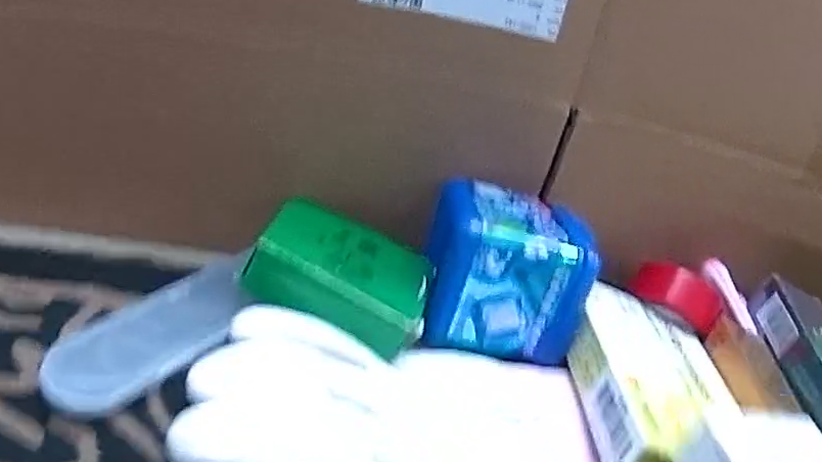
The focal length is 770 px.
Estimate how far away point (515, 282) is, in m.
0.274
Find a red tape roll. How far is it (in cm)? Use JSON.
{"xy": [666, 284], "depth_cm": 32.0}
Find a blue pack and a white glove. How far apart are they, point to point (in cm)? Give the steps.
Blue pack: pixel (517, 266), depth ≈ 27.1 cm
White glove: pixel (386, 460), depth ≈ 22.1 cm
Offset across the image ≈ 8.0 cm
Depth offset = 27.1 - 22.1 = 5.0 cm
Total distance = √(offset across the image² + depth offset²) = √(8.0² + 5.0²) = 9.4 cm
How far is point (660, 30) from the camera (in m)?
0.277
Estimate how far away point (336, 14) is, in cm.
26.3
